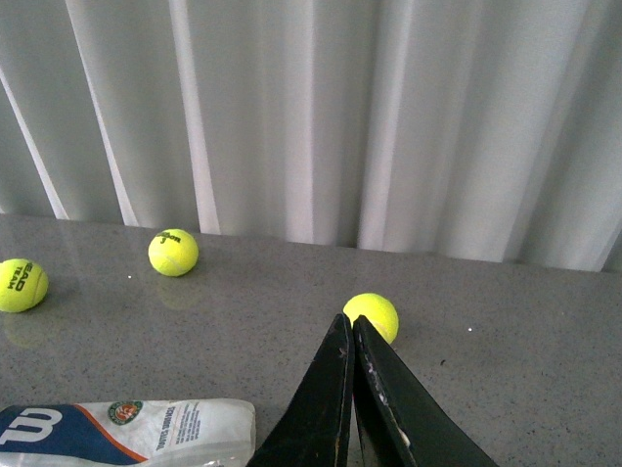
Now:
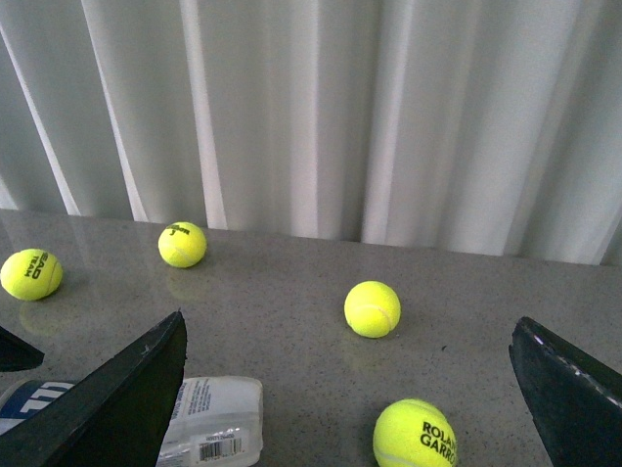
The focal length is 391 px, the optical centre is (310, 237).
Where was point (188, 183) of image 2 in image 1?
[179, 186]
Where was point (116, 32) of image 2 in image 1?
[102, 31]
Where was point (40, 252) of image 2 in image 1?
[24, 262]
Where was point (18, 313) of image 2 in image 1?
[1, 326]
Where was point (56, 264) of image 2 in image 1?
[41, 275]
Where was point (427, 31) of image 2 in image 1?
[428, 32]
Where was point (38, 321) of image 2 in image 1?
[22, 335]
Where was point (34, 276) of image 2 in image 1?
[18, 288]
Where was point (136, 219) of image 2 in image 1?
[126, 224]
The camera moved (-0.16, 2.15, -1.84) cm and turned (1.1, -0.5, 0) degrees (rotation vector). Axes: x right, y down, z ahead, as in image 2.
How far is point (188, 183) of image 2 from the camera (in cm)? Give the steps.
Match in image 1: (179, 186)
Lens distortion: small
Corrected for the turn = (179, 186) rotated by (-1.1, 0.5, 0) degrees = (183, 194)
Shift in y = 194 - 183 = 11 px
Pixels from centre = 194 - 237 = -43 px
Depth = (focal length * move down - pixels from centre * move ahead) / shift = (391 * 2.15 - (-43) * (-1.84)) / 11 = (840.65 - 79.12) / 11 = 761.53 / 11 = 69.2 cm
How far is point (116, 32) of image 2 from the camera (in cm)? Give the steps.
Match in image 1: (102, 31)
Lens distortion: small
Corrected for the turn = (102, 31) rotated by (-1.1, 0.5, 0) degrees = (108, 41)
Shift in y = 41 - 32 = 9 px, too small to triangulate
Depth: about 54.1 cm
